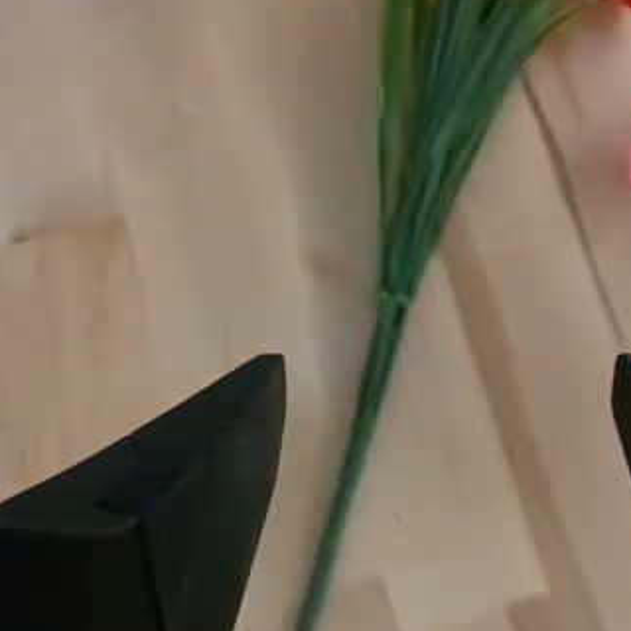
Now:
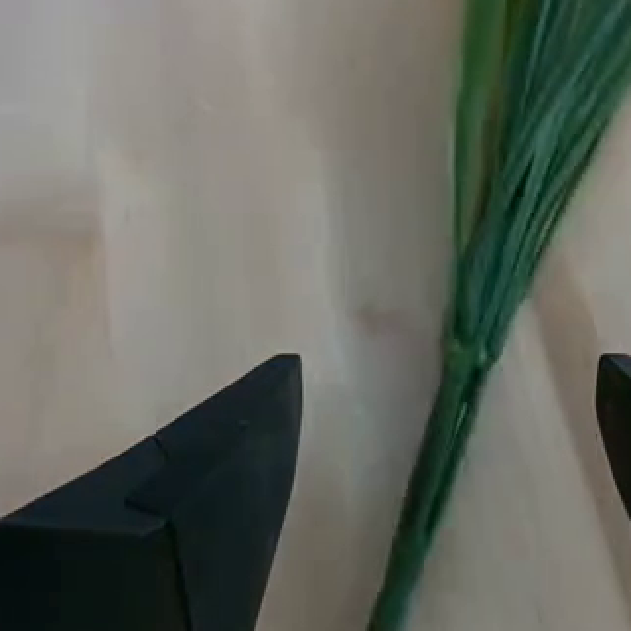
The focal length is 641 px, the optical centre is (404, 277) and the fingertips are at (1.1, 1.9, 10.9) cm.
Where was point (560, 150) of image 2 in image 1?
[453, 150]
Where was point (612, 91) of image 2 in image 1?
[489, 104]
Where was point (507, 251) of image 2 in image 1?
[418, 225]
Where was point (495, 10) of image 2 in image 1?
[404, 38]
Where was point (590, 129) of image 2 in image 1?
[475, 132]
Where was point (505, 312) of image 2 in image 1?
[418, 265]
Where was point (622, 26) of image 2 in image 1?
[496, 54]
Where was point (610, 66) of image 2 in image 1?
[487, 85]
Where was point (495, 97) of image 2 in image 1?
[407, 106]
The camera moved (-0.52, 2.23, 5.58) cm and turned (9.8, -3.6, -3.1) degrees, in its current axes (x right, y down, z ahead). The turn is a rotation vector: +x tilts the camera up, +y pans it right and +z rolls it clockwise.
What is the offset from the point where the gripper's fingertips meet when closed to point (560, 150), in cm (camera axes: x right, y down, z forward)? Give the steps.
Same point in image 1: (453, 150)
Lens distortion: small
Without the rotation = (453, 150) rotated by (-9.8, 3.6, 3.1) degrees = (496, 265)
Shift in y = 265 - 150 = 115 px
Pixels from centre = 265 - 277 = -12 px
Depth = (focal length * move down - pixels from centre * move ahead) / shift = (641 * 2.23 - (-12) * 5.58) / 115 = (1429.43 - (-66.96)) / 115 = 1496.39 / 115 = 13.0 cm
Right of the camera = (x - centre x) * depth / focal length = (560 - 404) * 13.0 / 641 = 3.2 cm
Down from the camera = (y - centre y) * depth / focal length = (150 - 277) * 13.0 / 641 = -2.6 cm
From the fingertips = (right, down, depth) - fingertips = (3.2, -2.6, 13.0) - (1.1, 1.9, 10.9) = (2.1, -4.5, 2.1) cm
Is that point where the fingertips would close? no
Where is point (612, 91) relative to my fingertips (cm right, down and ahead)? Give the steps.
Same point in image 1: (489, 104)
Lens distortion: small
Without the rotation = (489, 104) rotated by (-9.8, 3.6, 3.1) degrees = (533, 222)
Shift in y = 222 - 91 = 131 px
Pixels from centre = 222 - 277 = -55 px
Depth = (focal length * move down - pixels from centre * move ahead) / shift = (641 * 2.23 - (-55) * 5.58) / 131 = (1429.43 - (-306.9)) / 131 = 1736.33 / 131 = 13.3 cm
Right of the camera = (x - centre x) * depth / focal length = (612 - 404) * 13.3 / 641 = 4.3 cm
Down from the camera = (y - centre y) * depth / focal length = (91 - 277) * 13.3 / 641 = -3.9 cm
From the fingertips = (right, down, depth) - fingertips = (4.3, -3.9, 13.3) - (1.1, 1.9, 10.9) = (3.2, -5.8, 2.4) cm
Is that point where the fingertips would close? no
